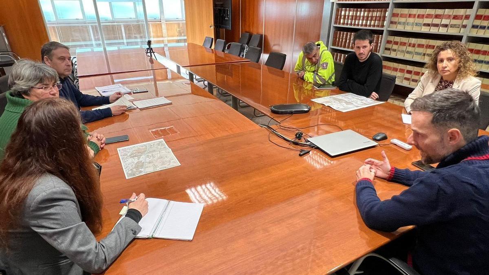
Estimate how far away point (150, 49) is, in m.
4.590
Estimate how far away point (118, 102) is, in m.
2.199
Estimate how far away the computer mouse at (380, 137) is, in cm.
159.2
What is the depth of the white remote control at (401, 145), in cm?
152.5
